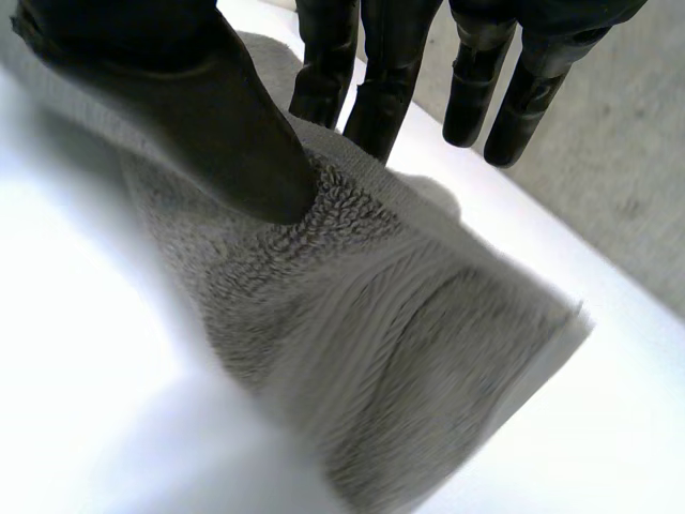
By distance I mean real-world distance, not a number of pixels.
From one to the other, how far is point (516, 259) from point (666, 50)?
321 mm

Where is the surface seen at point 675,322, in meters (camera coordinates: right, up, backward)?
(0.427, -0.088, -0.529)

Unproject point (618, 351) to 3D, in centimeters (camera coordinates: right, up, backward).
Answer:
(29.2, -10.3, -43.7)

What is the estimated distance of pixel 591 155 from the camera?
58.6cm

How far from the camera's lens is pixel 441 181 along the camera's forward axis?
21.81 inches

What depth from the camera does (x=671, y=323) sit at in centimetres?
52.2

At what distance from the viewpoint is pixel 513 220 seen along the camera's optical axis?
1.877ft

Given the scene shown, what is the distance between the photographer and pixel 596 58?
22.24 inches

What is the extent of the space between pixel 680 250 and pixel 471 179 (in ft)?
0.903

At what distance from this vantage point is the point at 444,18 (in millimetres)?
707

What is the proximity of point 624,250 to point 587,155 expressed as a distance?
0.141 m

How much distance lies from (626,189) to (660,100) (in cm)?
11.4

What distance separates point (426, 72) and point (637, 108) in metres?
0.336

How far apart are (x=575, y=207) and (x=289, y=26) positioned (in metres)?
0.608

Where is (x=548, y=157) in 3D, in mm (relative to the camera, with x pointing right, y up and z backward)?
(313, 143, -626)

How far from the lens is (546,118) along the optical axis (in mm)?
620

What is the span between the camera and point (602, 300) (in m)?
0.502

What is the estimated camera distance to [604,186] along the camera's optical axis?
0.581m
